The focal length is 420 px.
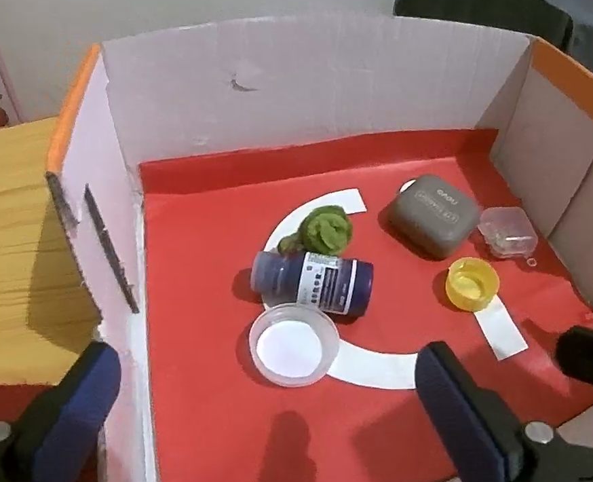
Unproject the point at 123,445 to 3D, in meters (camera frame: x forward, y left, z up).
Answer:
(0.133, 0.063, -0.077)

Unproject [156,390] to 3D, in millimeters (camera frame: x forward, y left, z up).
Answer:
(176, 63, -69)

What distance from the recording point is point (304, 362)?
0.188 meters

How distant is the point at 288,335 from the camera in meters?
0.198

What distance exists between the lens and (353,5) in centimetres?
113.7

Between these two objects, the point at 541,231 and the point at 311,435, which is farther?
the point at 541,231

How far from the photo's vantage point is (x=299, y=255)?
8.02 inches

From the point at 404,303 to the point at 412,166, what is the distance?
114 mm

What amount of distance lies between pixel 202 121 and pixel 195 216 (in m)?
0.058

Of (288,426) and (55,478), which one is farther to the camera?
(288,426)

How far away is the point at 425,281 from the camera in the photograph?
0.749 feet

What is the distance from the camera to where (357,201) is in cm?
26.6

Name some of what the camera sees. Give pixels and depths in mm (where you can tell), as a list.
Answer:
- small clear plastic box [508,230]
- dark cluttered side table [571,0]: 765 mm
- yellow cap [472,282]: 219 mm
- open cardboard box [306,88]: 236 mm
- green fuzzy ball [324,228]: 208 mm
- grey case [432,215]: 235 mm

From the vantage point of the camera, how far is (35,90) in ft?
3.557

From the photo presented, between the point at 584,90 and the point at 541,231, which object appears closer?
the point at 584,90

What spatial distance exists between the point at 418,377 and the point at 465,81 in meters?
0.217

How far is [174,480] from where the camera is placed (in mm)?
148

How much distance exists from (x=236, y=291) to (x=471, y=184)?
18.2 cm
